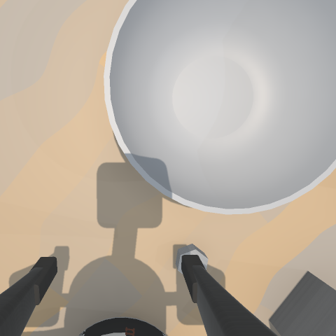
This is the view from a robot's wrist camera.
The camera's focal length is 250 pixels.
Find the distance between the bowl at (x=237, y=96) and the camera.
176 millimetres
How much distance separates the camera from the spot at pixel (x=294, y=269)?
198 millimetres
Estimate how far from the lens the spot at pixel (x=91, y=253) is.
176 millimetres
